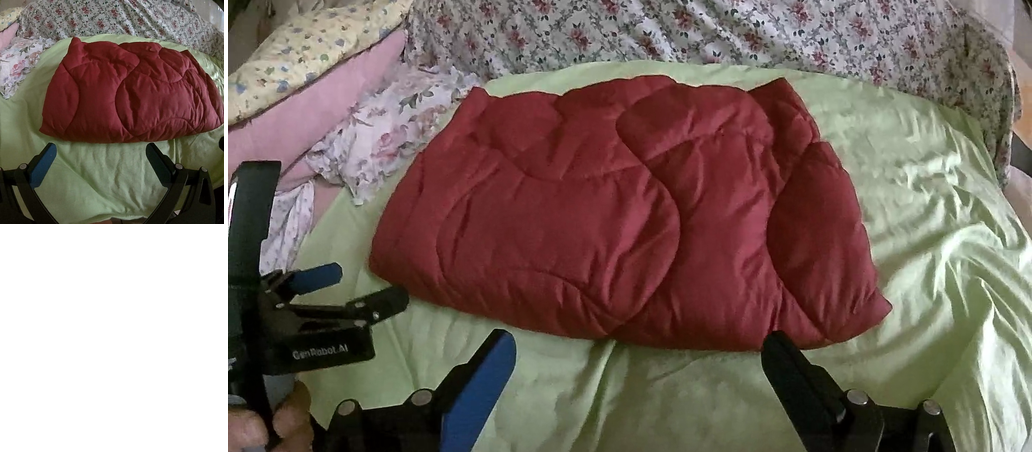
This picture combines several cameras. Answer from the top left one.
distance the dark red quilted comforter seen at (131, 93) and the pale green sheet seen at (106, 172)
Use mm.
approximately 158 mm
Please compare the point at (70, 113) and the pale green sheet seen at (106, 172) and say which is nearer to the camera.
the point at (70, 113)
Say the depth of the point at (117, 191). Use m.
approximately 0.169 m
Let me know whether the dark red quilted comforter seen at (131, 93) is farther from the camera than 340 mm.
no
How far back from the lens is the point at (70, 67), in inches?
approximately 7.9 in
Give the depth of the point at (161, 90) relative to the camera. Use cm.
approximately 17.4 cm
